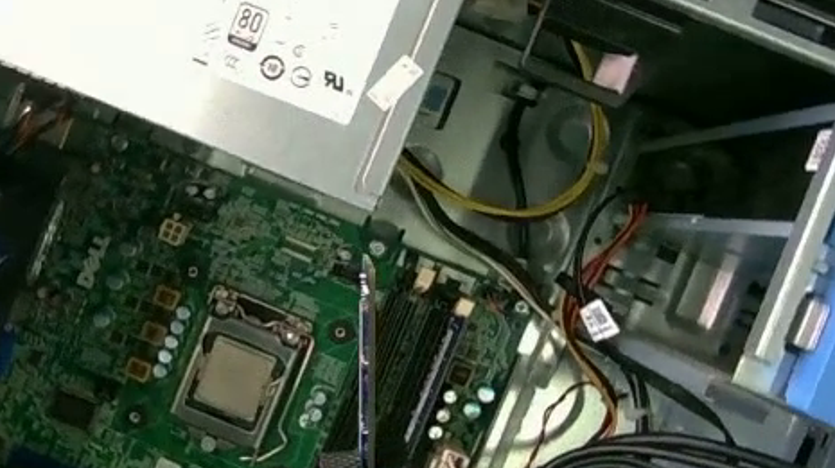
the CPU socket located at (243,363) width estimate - 45 mm
